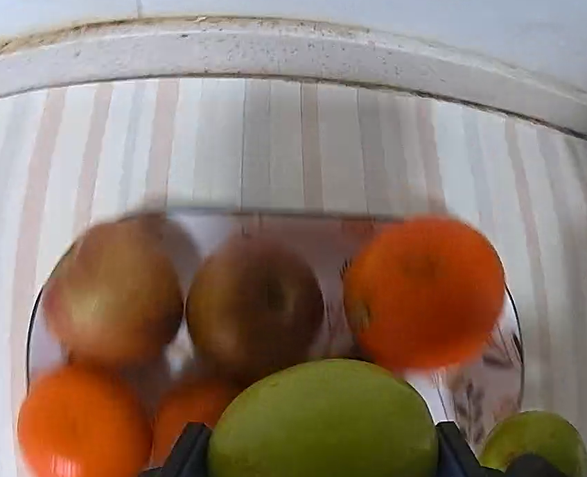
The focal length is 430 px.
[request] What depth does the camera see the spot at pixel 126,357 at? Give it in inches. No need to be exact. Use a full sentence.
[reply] The spot at pixel 126,357 has a depth from the camera of 7 inches.
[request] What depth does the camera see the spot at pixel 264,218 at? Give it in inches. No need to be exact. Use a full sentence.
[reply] The spot at pixel 264,218 has a depth from the camera of 9 inches.
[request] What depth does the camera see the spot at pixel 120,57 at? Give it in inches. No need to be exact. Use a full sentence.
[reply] The spot at pixel 120,57 has a depth from the camera of 10 inches.
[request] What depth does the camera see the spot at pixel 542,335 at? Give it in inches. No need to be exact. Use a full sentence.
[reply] The spot at pixel 542,335 has a depth from the camera of 10 inches.
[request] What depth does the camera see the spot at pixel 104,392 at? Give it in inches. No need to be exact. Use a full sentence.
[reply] The spot at pixel 104,392 has a depth from the camera of 6 inches.
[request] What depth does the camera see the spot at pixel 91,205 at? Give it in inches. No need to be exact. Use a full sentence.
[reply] The spot at pixel 91,205 has a depth from the camera of 9 inches.
